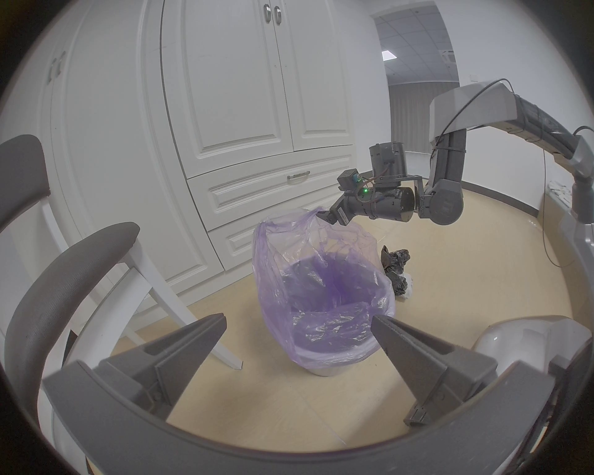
distance camera the point at 247,326
No need to be exact. Don't use digits.
Forty-seven centimetres

How far off is the point at 279,206 from whoever took this picture? No need to be exact. Don't use digits.
Sixty-four centimetres

So how far away from us is the point at 400,196 in this picture? No need to be exact. Don't use digits.
Twenty-one centimetres

what is distance of the point at 363,207 to the camera
No need to be exact. Don't use digits.
Twenty-seven centimetres

Between the point at 211,297 and the point at 400,261, which is nearer the lens?
The point at 400,261

Let me know the depth of the point at 316,190. No need to be exact. Don't use digits.
Seventy-two centimetres

